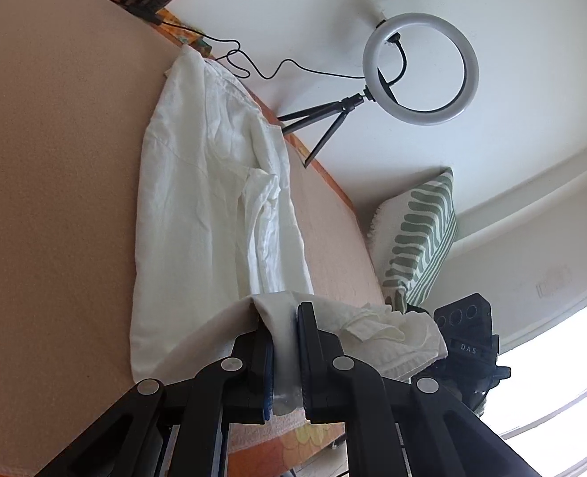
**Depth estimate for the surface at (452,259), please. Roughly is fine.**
about 150 centimetres

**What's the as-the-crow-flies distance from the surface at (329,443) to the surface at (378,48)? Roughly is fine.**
about 64 centimetres

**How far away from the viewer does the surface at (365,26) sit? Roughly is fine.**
about 43 centimetres

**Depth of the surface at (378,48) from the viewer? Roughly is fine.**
about 41 centimetres

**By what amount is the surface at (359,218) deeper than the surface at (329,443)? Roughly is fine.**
about 78 centimetres

